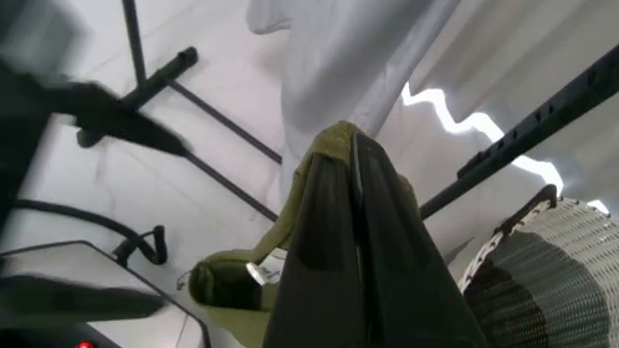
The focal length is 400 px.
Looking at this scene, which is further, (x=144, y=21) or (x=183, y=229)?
(x=144, y=21)

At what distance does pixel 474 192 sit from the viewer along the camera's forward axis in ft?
3.968

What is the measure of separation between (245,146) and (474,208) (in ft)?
2.272

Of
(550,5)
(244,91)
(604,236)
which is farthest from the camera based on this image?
(244,91)

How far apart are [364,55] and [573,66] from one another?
0.868 meters

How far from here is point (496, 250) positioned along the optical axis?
0.893 metres

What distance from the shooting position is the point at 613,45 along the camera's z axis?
2.968 ft

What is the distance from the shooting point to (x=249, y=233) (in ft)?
3.226

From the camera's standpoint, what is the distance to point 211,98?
1.120 meters

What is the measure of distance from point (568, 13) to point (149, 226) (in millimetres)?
1086

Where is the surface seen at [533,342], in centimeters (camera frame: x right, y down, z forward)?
(50.9, 38.2, 91.5)

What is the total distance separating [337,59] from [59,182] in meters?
0.794

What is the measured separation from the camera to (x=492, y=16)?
3.339ft

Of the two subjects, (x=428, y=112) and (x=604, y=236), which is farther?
(x=428, y=112)

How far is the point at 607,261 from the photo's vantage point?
0.782 m

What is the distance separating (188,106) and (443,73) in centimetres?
76.3

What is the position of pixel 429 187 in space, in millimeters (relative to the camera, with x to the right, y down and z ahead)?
(353, 37, 1185)

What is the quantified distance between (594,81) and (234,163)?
815 mm

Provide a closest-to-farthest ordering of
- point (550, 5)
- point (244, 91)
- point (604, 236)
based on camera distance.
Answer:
point (604, 236)
point (550, 5)
point (244, 91)

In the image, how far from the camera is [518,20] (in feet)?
3.232

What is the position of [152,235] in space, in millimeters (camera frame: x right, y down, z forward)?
(-357, 139, 920)

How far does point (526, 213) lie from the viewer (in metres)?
0.602

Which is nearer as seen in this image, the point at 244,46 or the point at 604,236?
the point at 604,236
